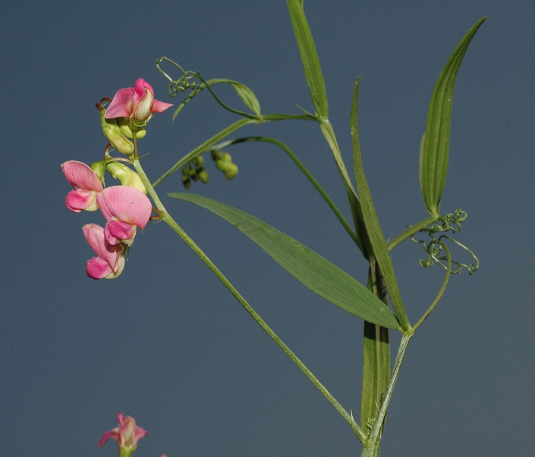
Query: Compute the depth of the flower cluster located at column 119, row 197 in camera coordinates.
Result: 26.5cm
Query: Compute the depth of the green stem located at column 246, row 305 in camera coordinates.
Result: 27.5cm
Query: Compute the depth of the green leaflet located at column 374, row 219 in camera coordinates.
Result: 28.5cm
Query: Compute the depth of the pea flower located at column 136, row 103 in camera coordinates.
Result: 27.4cm
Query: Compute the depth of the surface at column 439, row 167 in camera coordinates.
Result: 33.3cm
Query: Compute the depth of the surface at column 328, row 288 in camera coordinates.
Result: 28.2cm
